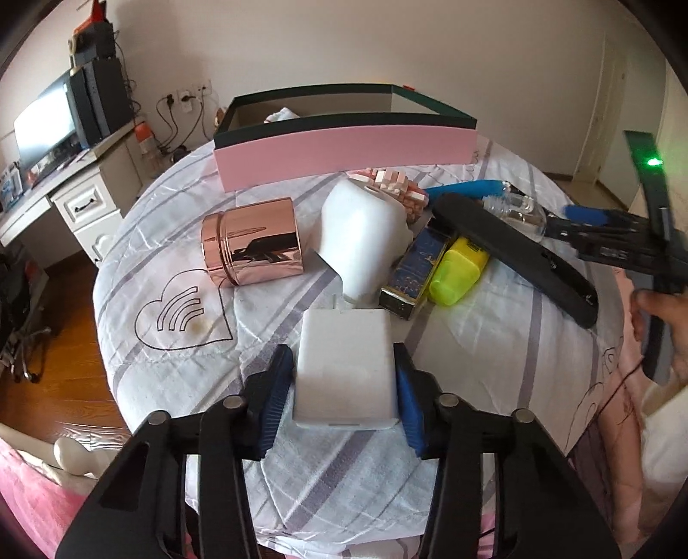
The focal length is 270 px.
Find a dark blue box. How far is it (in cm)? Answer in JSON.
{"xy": [413, 275], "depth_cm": 13.8}
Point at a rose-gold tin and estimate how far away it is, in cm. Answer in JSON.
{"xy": [254, 247], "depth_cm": 12.8}
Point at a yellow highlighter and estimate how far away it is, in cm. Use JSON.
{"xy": [460, 275], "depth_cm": 13.9}
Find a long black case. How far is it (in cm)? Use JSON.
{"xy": [516, 253], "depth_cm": 13.9}
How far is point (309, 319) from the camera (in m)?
0.112
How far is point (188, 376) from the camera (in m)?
0.112
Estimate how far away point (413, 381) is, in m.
0.087
